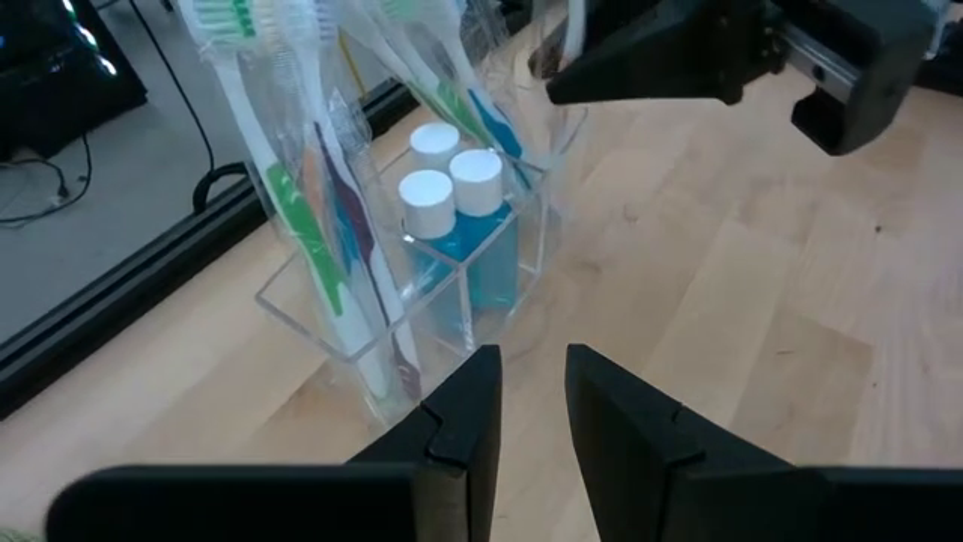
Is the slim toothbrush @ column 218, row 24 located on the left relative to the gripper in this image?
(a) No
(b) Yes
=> b
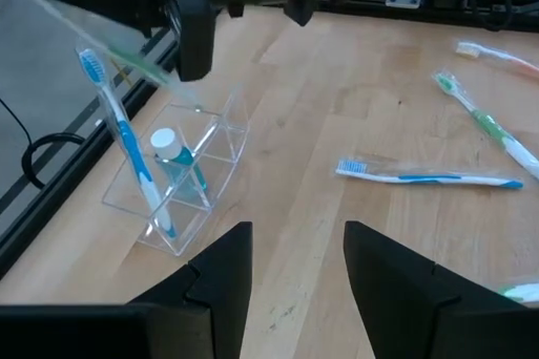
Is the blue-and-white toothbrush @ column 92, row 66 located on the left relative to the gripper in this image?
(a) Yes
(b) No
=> a
